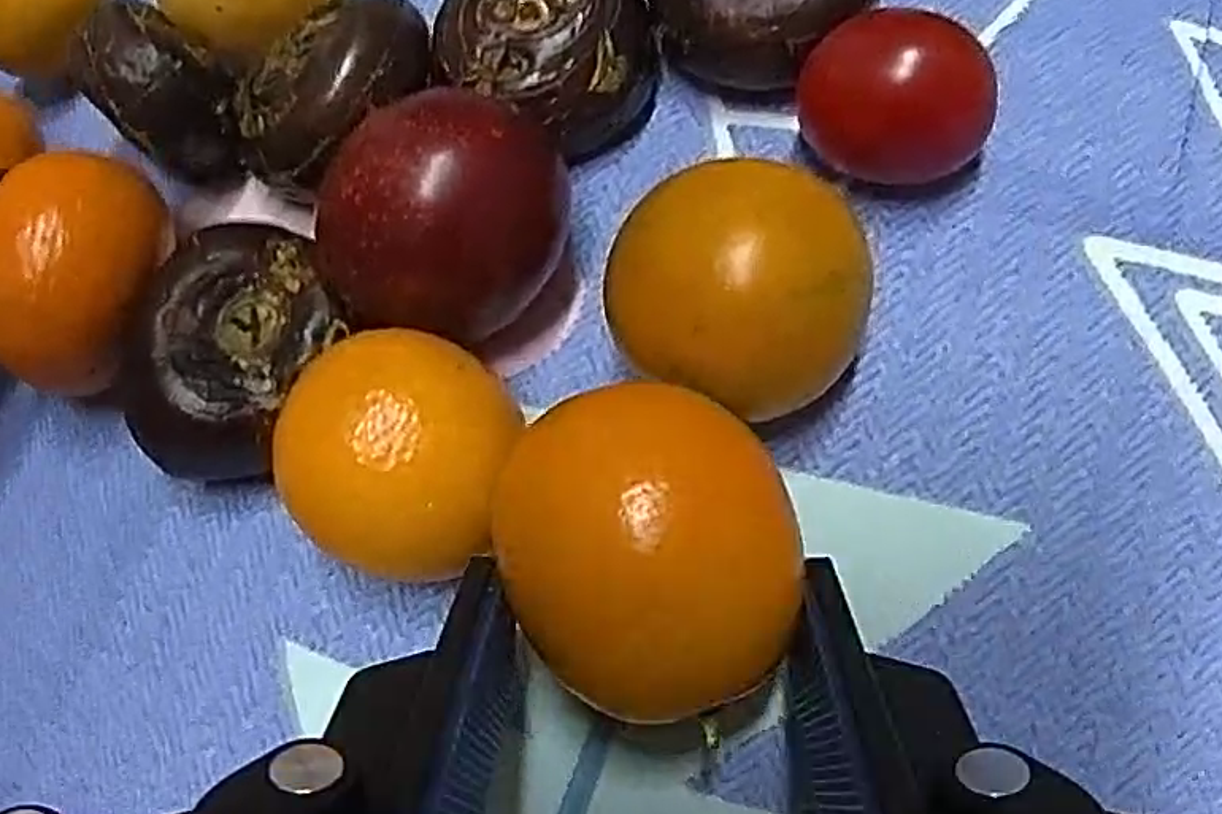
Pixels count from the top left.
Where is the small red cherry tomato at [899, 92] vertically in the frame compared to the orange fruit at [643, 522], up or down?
Up

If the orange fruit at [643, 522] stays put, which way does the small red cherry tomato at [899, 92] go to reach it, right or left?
Left

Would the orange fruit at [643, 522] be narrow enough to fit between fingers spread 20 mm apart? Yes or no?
No

